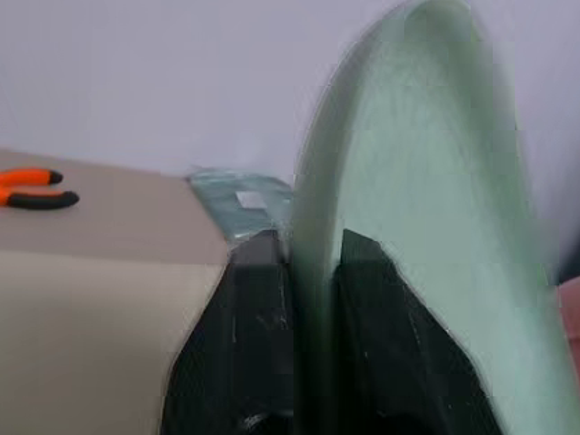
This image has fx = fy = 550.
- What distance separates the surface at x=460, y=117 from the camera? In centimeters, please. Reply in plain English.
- Estimated at 18.5 cm.
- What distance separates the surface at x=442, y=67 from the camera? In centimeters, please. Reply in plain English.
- Estimated at 16.9 cm.
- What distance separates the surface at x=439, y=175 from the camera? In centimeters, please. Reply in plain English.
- Estimated at 17.6 cm.
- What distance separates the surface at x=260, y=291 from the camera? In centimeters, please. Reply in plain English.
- Estimated at 7.0 cm.
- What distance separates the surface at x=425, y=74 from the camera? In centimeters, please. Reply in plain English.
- Estimated at 16.3 cm.
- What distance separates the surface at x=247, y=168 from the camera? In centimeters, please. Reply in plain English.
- Estimated at 72.1 cm.
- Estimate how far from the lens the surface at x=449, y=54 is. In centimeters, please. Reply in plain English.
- Approximately 16.8 cm.
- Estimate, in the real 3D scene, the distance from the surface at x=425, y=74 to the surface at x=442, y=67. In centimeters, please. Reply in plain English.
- That's roughly 1.0 cm.
